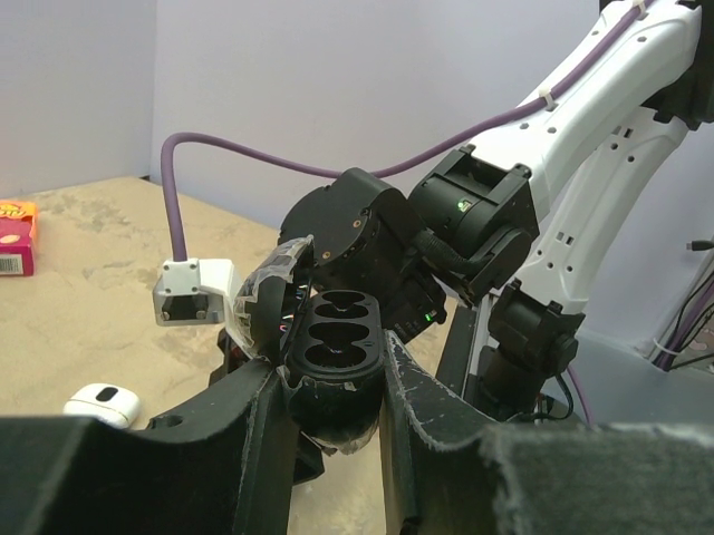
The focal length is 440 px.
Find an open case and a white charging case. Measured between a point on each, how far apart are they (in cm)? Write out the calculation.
Open case: pixel (335, 357), depth ≈ 11.1 cm
White charging case: pixel (103, 404), depth ≈ 35.1 cm
Difference in the image plane ≈ 22.3 cm
Depth difference = 35.1 − 11.1 = 24.0 cm
Distance = √(difference in the image plane² + depth difference²) = √(22.3² + 24.0²) = 32.8 cm
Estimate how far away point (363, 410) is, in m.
0.100
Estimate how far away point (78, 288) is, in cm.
51.4
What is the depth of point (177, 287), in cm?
24.5
